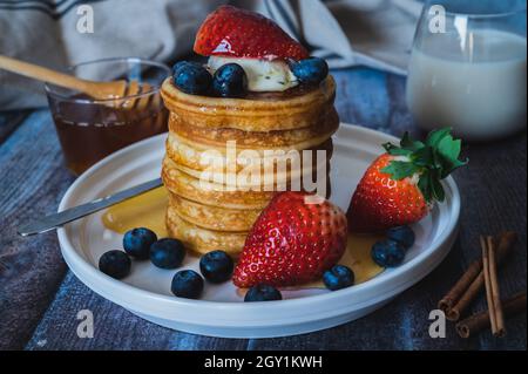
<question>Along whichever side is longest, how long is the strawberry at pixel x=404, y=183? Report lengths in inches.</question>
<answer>End to end, the strawberry at pixel x=404, y=183 spans about 2.8 in.</answer>
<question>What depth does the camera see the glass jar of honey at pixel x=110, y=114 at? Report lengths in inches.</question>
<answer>The estimated depth of the glass jar of honey at pixel x=110, y=114 from the camera is 25.2 in.</answer>
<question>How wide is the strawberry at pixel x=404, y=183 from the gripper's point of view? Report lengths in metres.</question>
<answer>The width across the strawberry at pixel x=404, y=183 works out to 0.038 m.</answer>
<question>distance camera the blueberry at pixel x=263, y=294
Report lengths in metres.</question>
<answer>The z-distance from the camera to the blueberry at pixel x=263, y=294 is 0.466 m.</answer>
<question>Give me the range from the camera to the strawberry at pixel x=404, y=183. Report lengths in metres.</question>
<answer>From the viewpoint of this photo, the strawberry at pixel x=404, y=183 is 0.516 m away.</answer>
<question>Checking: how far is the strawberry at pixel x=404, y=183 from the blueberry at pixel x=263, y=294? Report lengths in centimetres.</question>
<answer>In the real scene, the strawberry at pixel x=404, y=183 and the blueberry at pixel x=263, y=294 are separated by 10.2 cm, point to point.</answer>
